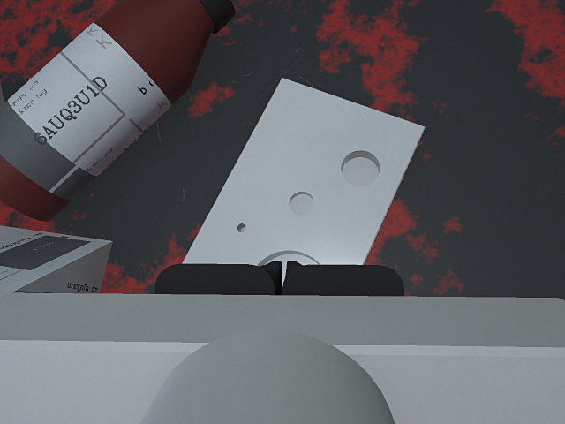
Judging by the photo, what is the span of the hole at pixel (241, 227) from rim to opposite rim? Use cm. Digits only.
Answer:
0.4
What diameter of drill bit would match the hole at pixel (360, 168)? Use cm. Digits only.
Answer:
1.8
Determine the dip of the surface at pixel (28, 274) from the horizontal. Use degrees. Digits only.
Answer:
60
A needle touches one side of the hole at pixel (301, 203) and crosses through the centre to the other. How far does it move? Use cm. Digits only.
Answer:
1.2
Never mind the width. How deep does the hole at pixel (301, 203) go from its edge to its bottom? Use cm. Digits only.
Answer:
0.4
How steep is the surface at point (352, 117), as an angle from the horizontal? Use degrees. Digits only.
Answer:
0
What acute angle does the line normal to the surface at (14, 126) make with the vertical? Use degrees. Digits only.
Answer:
10
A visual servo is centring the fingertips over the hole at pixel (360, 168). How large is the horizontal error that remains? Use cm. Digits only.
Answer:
6.4
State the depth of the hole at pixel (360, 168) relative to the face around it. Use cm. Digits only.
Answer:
0.8
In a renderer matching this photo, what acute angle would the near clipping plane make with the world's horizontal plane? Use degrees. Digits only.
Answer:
18
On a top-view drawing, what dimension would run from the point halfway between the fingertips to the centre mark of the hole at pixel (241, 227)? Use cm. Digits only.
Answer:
3.8
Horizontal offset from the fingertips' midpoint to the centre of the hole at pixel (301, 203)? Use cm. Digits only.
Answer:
4.0
